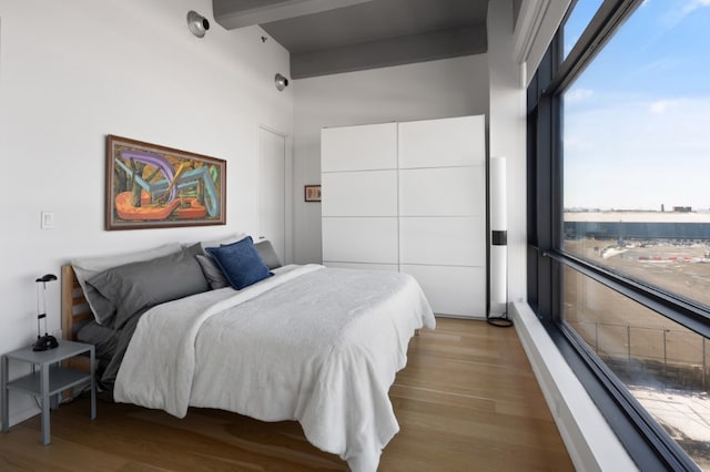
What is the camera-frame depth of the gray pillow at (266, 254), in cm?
349.8
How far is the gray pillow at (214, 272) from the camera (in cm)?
272.3
